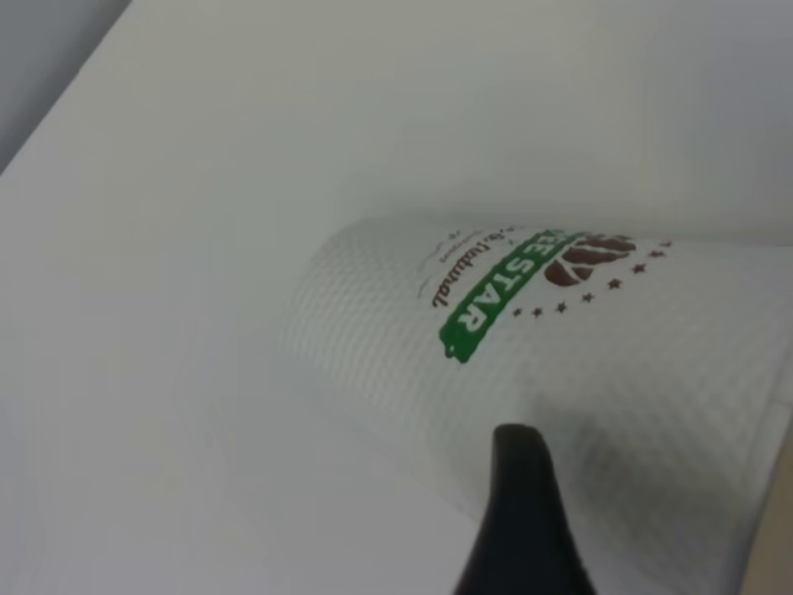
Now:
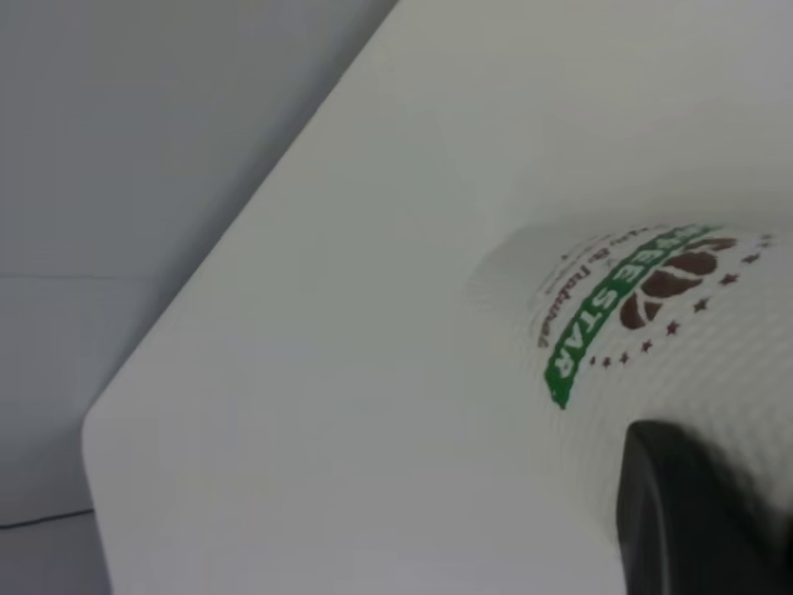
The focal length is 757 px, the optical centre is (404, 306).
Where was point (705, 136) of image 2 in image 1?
[418, 145]
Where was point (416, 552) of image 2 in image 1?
[184, 540]
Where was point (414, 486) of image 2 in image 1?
[180, 477]
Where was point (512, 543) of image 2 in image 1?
[272, 520]
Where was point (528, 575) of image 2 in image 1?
[287, 548]
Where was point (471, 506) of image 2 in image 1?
[234, 490]
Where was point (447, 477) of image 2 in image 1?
[211, 465]
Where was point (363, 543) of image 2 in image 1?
[132, 539]
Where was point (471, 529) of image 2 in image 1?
[235, 512]
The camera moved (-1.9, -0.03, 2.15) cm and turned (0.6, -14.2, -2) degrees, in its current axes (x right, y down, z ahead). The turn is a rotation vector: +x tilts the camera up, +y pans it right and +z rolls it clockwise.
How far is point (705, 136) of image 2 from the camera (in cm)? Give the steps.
In image 1: (418, 145)
Lens distortion: small
Without the rotation = (418, 145) rotated by (-0.6, 14.2, 2) degrees = (616, 151)
Disparity in x = 616 − 705 = -89 px
Pixels from centre = 616 − 404 = 212 px
Depth = (focal length × move right − pixels from centre × move ahead) ÷ disparity = (757 × (-1.9) − 212 × 2.15) ÷ (-89) = (-1438.3 − 455.8) ÷ (-89) = -1894.1 ÷ (-89) = 21.3 cm
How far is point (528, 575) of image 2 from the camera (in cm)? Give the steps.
In image 1: (287, 548)
Lens distortion: small
Without the rotation = (287, 548) rotated by (-0.6, 14.2, 2) degrees = (467, 554)
Disparity in x = 467 − 528 = -61 px
Pixels from centre = 467 − 404 = 63 px
Depth = (focal length × move right − pixels from centre × move ahead) ÷ disparity = (757 × (-1.9) − 63 × 2.15) ÷ (-61) = (-1438.3 − 135.45) ÷ (-61) = -1573.75 ÷ (-61) = 25.8 cm
